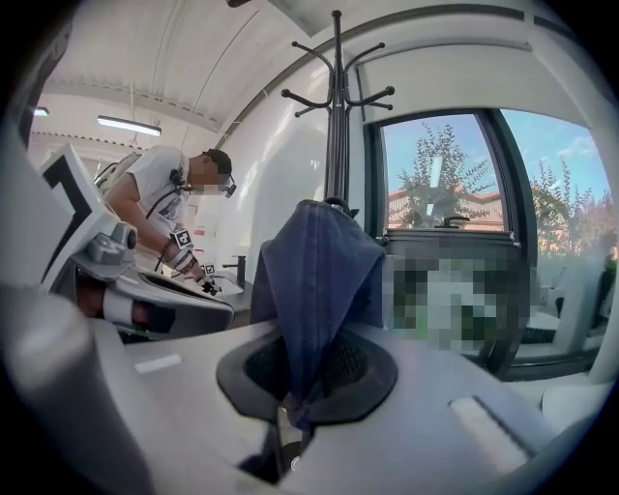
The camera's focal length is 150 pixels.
[INFO] the surface at x=206, y=218 vs the surface at x=209, y=330 closest: the surface at x=209, y=330
[INFO] the surface at x=318, y=334 depth value: 3.2 inches
[INFO] the surface at x=209, y=330–the surface at x=296, y=158 distance: 32.1 inches
[INFO] the surface at x=296, y=158 vs the surface at x=201, y=226 nearer: the surface at x=296, y=158
[INFO] distance to the surface at x=242, y=148 minus distance to the surface at x=429, y=274: 27.9 inches
